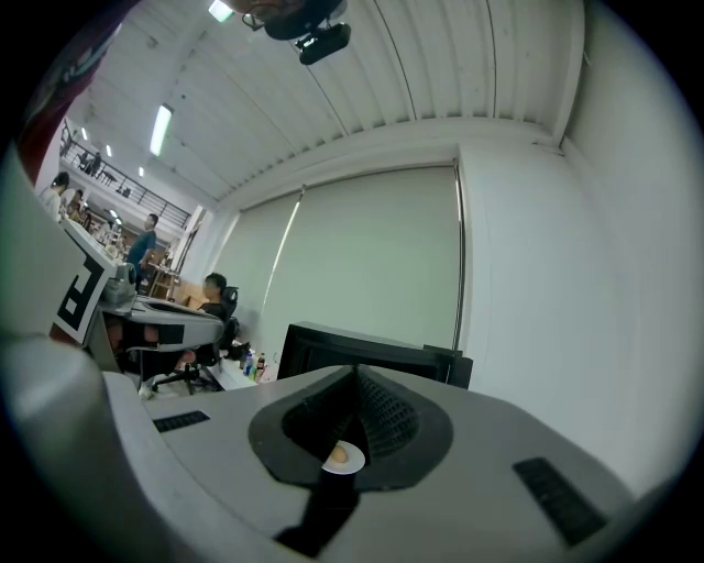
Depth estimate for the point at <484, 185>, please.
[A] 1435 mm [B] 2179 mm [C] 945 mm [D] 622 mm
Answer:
C
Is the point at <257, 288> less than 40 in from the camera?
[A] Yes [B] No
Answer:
B
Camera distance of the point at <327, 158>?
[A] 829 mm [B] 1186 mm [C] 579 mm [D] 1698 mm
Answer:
D
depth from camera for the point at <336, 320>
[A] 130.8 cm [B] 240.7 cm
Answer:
A
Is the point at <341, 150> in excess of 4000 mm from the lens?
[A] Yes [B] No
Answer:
B
